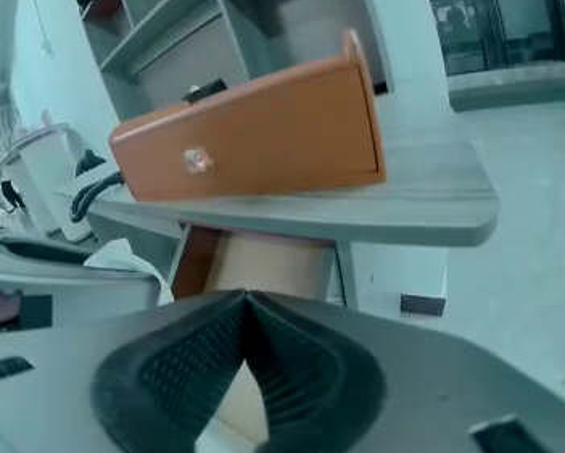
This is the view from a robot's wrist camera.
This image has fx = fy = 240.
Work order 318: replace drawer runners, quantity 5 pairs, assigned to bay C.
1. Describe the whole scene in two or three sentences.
A tilted view shows an orange-brown box-like object with a clear knob resting on a pale desktop, with a dark coiled cord beside it. Below the desktop is an open drawer, and empty-looking shelves stand behind. Dark, textured gripper fingers are in the foreground, and a pale shiny floor stretches off to the right.
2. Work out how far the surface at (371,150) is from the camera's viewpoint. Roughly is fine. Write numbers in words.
One hundred twenty-six millimetres
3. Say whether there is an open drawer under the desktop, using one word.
Yes
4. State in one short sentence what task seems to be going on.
The gripper seems to be working at the open drawer under the desk, though the exact task isn't clear.
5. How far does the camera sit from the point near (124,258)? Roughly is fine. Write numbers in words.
One hundred twenty-nine millimetres
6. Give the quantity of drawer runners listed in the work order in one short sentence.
The work order lists 5 pairs of drawer runners.
